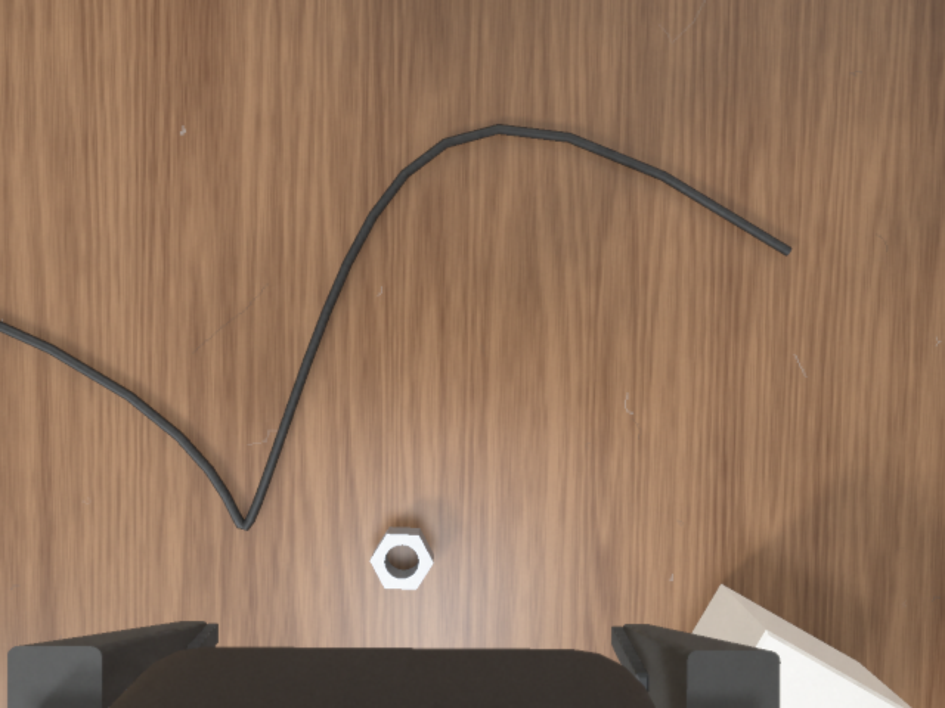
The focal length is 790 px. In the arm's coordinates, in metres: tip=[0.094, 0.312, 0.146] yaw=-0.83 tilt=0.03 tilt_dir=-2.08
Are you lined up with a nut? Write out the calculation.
Nut: at (402, 575)
Where the gripper would land: (429, 535)
Error right in the image ≈ -0.007 m
Error up in the image ≈ -0.011 m
Image right, in the arm's axes = (cos(yaw), sin(yaw)) = (cos(-0.83), sin(-0.83)) = (0.675, -0.738)
Image up, in the arm's axes = (-sin(yaw), cos(yaw)) = (0.738, 0.675)
Move = error right × image right + error up × image up = -0.007 × (0.675, -0.738) + (-0.011) × (0.738, 0.675) = (-0.013, -0.002) m
Target = tip + move = (0.094, 0.312) + (-0.013, -0.002) = (0.081, 0.310) m
Distance to move = √((-0.013)² + (-0.002)²) = 0.013 m
Lined up (within 0.02 m)? 0.013 < 0.02, so yes
